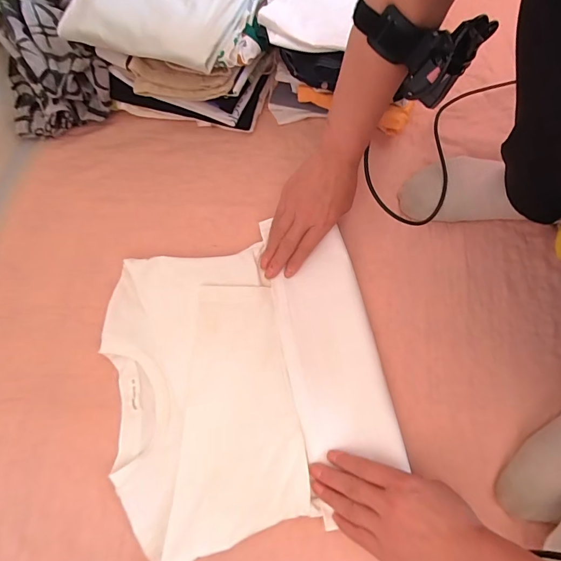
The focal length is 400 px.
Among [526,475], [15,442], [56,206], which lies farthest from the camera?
[56,206]

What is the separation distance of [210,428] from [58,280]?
0.255m

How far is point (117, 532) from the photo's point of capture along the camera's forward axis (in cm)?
45.4

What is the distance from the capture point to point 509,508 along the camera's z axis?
0.402m

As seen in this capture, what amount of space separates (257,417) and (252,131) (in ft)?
1.195

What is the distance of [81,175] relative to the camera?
22.14 inches

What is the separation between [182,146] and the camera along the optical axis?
564 millimetres

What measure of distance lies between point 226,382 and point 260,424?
0.059 meters

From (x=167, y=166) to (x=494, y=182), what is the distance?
0.433 m

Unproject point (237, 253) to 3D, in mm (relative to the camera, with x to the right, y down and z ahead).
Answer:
(-48, -35, 501)

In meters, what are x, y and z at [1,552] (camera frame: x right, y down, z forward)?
(-0.268, 0.264, 0.470)

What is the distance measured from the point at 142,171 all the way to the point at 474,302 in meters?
0.462

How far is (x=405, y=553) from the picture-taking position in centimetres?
36.1

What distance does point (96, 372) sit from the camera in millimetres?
500

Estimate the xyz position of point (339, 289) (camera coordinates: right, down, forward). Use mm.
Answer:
(74, 9, 481)

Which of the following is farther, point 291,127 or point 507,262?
point 291,127

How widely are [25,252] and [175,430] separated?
0.285 m

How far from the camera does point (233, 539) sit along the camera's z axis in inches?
16.72

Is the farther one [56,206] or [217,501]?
[56,206]

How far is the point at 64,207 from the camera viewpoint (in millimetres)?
548

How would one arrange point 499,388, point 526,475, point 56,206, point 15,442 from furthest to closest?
point 56,206 > point 15,442 > point 499,388 > point 526,475

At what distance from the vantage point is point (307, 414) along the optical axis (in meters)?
0.453
